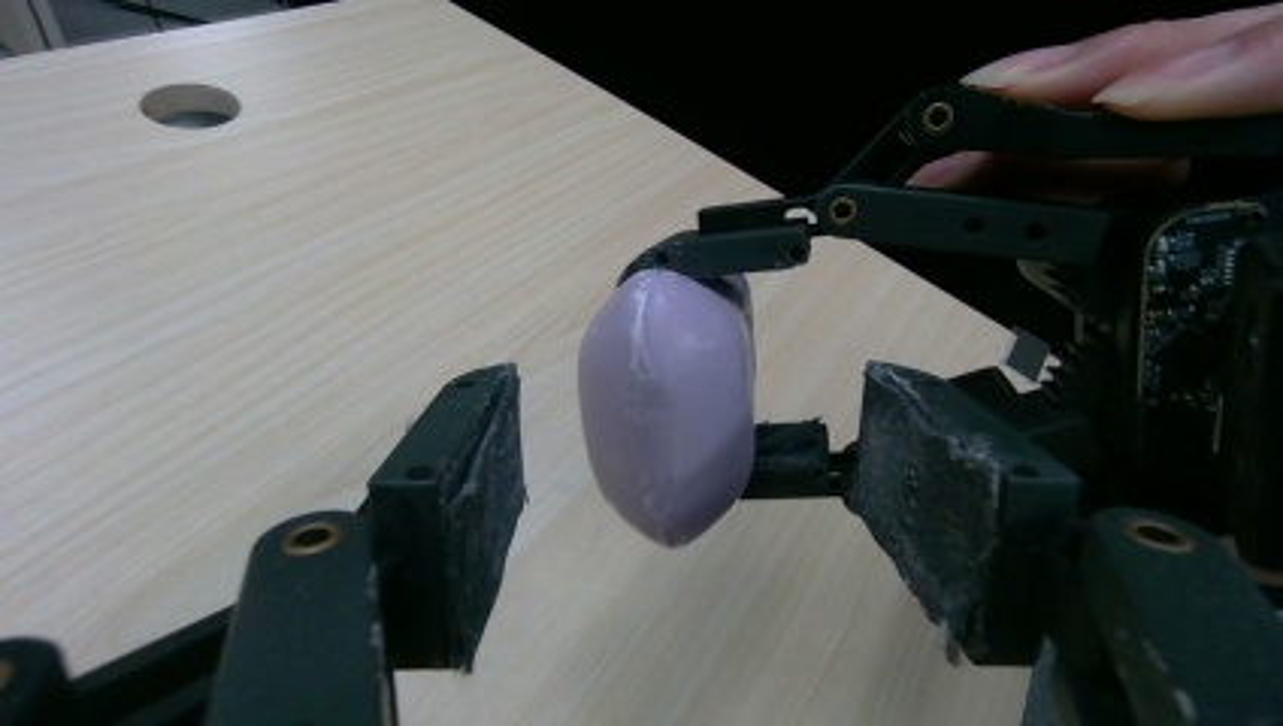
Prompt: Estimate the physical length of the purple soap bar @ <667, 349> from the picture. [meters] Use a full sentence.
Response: The object referred to as the purple soap bar @ <667, 349> is roughly 0.049 m long.

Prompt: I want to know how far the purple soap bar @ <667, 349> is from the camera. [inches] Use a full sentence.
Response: Seen from the camera, the purple soap bar @ <667, 349> lies at a depth of 4.4 in.

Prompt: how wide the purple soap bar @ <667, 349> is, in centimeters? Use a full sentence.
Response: To grasp the purple soap bar @ <667, 349>, the gripper must open about 3.2 cm.

